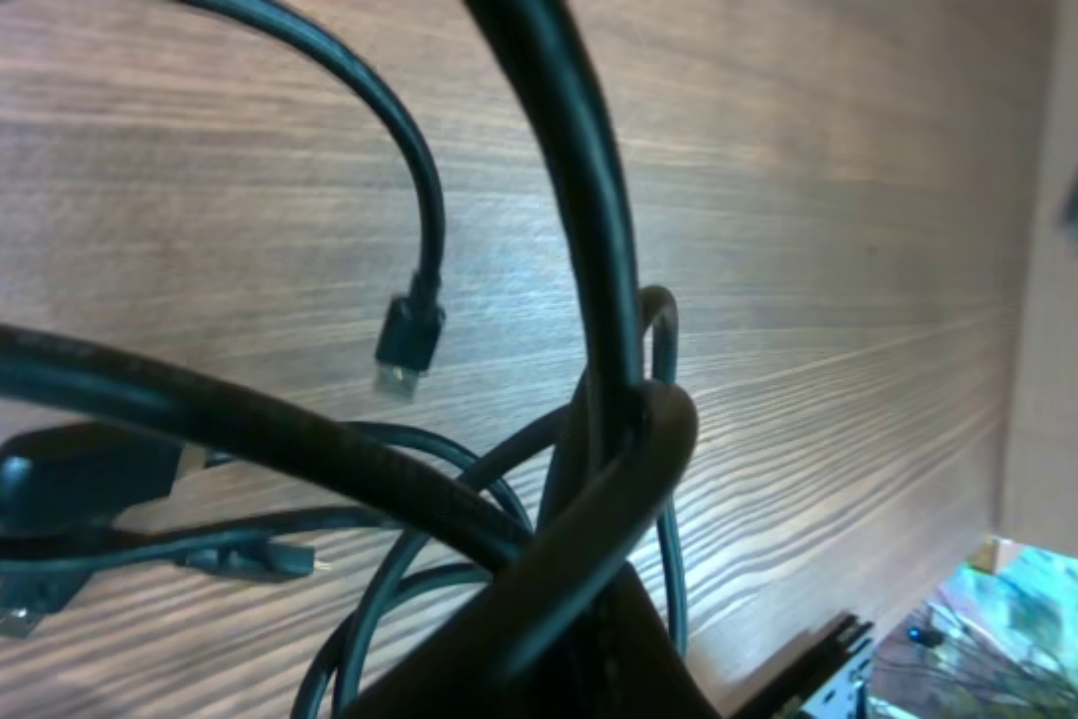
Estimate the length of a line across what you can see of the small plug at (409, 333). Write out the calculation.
Real span ≈ 3.5 cm
Edge pixels: (390, 393), (421, 300)
Apparent span = sqrt((421 - 390)^2 + (393 - 300)^2) = 98 px
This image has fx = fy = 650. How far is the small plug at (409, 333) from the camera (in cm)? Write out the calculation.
Depth = focal length * real span / apparent span = 650 * 3.5 / 98 = 23.2 cm
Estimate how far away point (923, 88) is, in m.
0.481
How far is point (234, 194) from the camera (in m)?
0.189
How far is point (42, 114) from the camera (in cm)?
15.9
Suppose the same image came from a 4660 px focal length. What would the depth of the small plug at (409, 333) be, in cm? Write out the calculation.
Depth = focal length * real span / apparent span = 4660 * 3.5 / 98 = 166.4 cm
